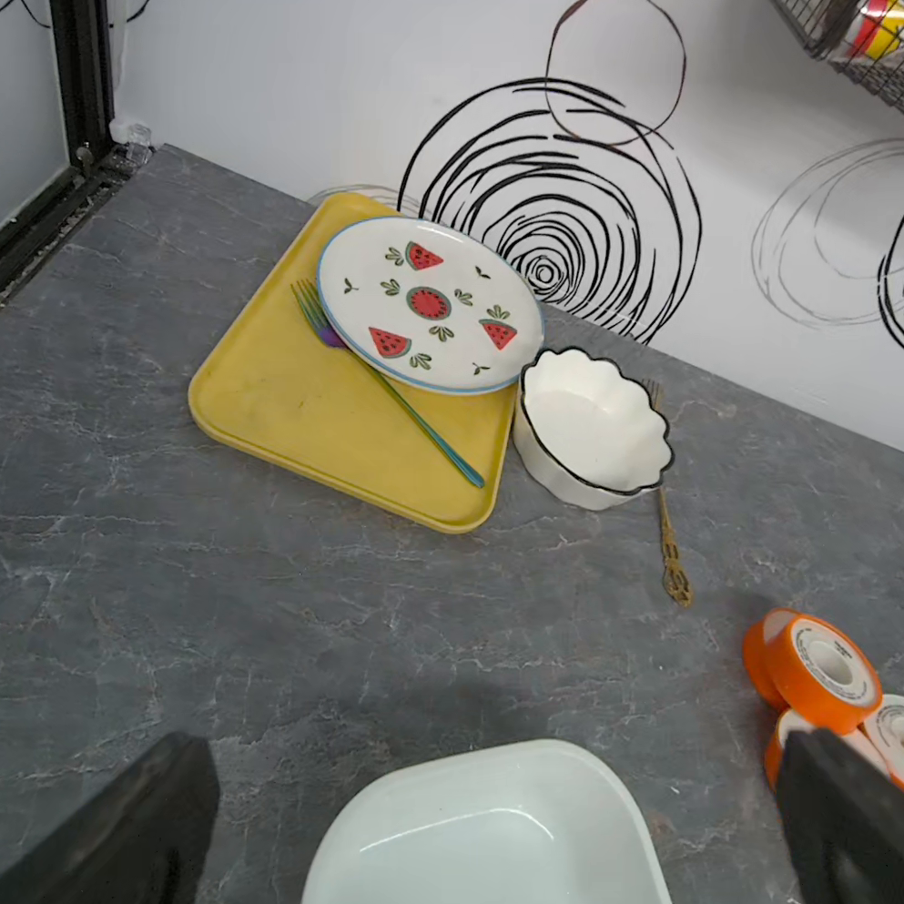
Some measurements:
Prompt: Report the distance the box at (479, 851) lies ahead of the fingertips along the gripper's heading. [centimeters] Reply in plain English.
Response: It's 12.7 centimeters.

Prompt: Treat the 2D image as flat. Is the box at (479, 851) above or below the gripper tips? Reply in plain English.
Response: The box at (479, 851) appears below the gripper tips in the 2D image.

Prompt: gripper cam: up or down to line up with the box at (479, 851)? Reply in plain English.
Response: It has to go down to point at the box at (479, 851).

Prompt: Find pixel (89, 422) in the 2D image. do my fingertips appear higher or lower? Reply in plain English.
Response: In the 2D image, the fingertips appear lower than pixel (89, 422).

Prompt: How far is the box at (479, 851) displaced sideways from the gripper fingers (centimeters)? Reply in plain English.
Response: Something like 0.8 centimeters to the left.

